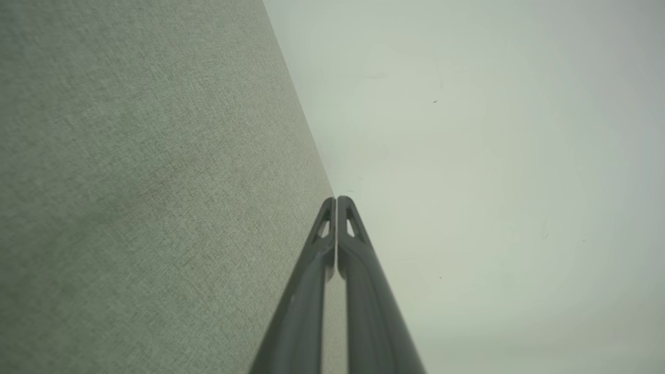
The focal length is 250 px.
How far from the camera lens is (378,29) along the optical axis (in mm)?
401

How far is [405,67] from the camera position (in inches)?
16.51

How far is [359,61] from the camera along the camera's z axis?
0.421 meters
